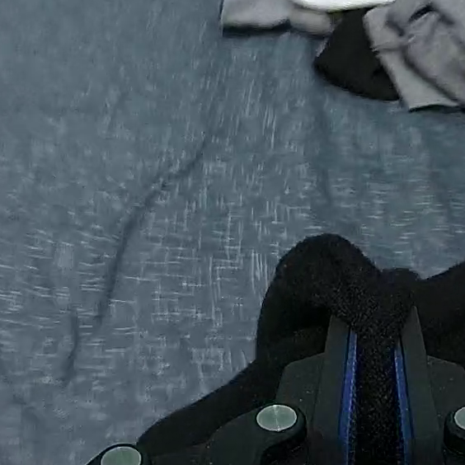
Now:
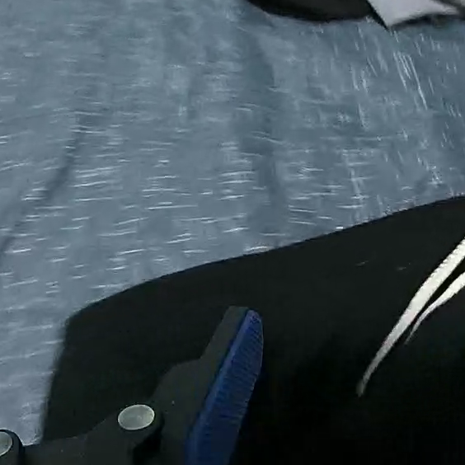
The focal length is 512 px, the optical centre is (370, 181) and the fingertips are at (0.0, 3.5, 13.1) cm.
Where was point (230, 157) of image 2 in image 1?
[302, 173]
